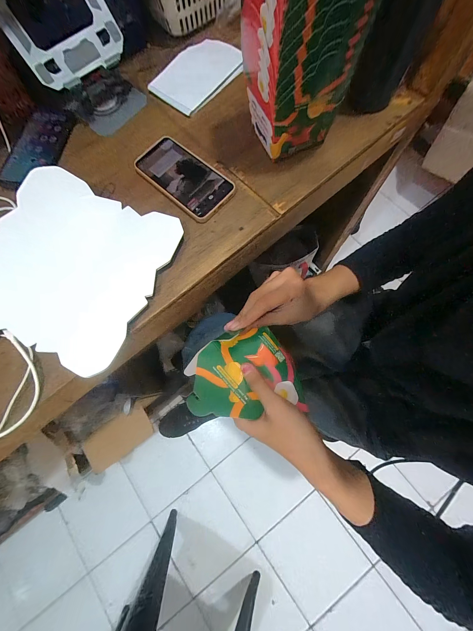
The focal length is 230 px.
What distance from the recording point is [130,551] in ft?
2.898

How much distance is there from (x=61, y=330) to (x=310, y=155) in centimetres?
44.4

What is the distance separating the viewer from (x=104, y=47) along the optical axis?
362 millimetres

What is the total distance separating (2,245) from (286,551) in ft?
4.051

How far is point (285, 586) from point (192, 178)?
1294mm

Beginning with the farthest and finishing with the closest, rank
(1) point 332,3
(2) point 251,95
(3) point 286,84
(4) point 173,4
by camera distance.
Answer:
1. (4) point 173,4
2. (2) point 251,95
3. (3) point 286,84
4. (1) point 332,3

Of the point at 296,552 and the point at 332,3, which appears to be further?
the point at 296,552

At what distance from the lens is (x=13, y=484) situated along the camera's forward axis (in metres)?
0.763

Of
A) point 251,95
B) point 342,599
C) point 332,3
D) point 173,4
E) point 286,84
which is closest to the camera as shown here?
point 332,3

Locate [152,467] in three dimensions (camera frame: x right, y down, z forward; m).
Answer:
(-0.351, 0.630, 0.974)

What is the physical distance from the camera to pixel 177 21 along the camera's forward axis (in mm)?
415

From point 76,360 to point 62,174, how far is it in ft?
0.884

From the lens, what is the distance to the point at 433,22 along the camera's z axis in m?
0.283

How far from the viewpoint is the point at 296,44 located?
22.2cm

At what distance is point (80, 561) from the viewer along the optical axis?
2.907ft

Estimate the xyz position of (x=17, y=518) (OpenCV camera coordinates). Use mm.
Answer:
(-743, 689, 795)

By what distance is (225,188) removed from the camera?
0.350 metres

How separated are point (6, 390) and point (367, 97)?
2.148ft

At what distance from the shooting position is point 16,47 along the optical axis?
0.330 meters

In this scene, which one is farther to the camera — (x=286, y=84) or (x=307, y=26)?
(x=286, y=84)

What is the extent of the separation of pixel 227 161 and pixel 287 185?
107 mm

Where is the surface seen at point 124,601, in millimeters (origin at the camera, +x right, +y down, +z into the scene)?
(-402, 1022, 838)
